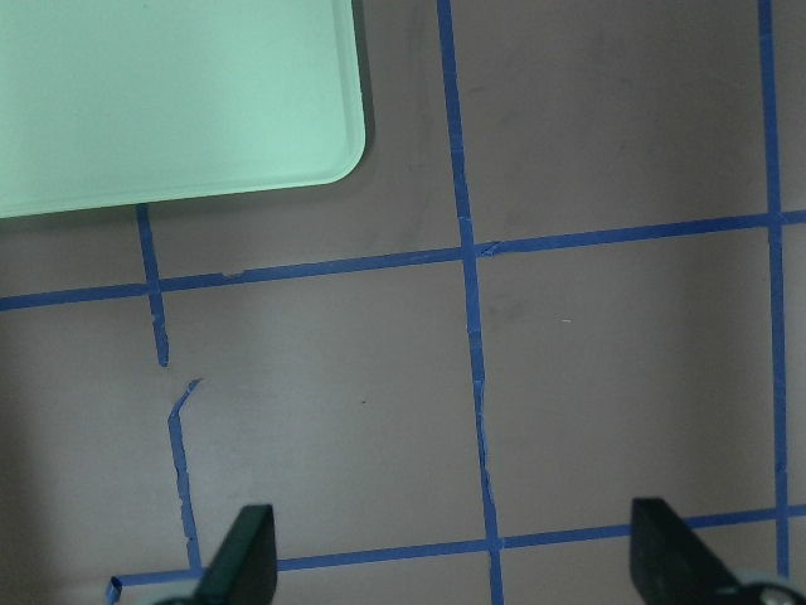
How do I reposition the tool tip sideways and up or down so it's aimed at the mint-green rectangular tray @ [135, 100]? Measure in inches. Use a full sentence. In the plane perpendicular to the gripper's axis, the tool must move to align with the mint-green rectangular tray by 8.4 inches left and 7.1 inches up.
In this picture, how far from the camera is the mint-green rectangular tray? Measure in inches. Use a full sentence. The mint-green rectangular tray lies at roughly 16.9 inches from the camera.
